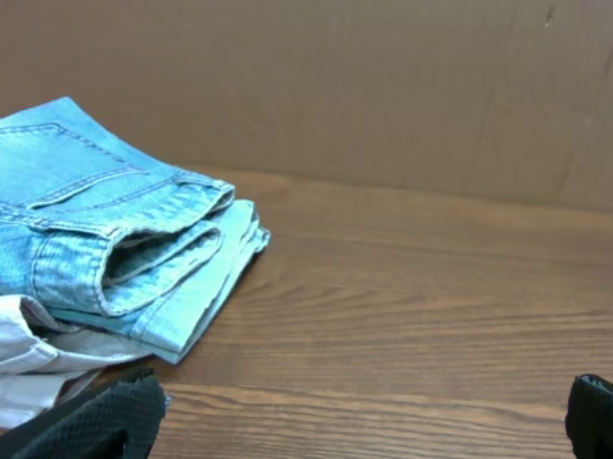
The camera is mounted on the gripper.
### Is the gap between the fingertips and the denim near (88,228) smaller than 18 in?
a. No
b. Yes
b

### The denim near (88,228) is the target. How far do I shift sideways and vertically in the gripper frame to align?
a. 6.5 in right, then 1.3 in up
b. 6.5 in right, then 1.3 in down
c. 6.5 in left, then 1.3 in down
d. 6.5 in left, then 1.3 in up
c

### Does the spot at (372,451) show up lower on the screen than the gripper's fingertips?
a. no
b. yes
b

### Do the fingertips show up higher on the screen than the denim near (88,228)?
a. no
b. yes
a

